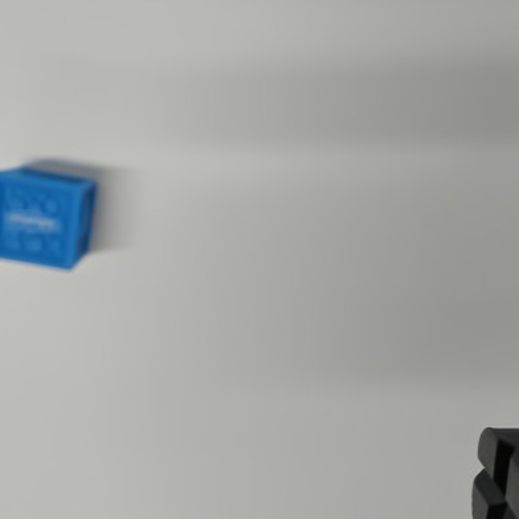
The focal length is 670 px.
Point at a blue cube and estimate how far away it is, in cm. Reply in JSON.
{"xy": [43, 211], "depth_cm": 41.3}
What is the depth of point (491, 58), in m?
0.441
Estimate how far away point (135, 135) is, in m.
0.452
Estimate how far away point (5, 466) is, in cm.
49.8
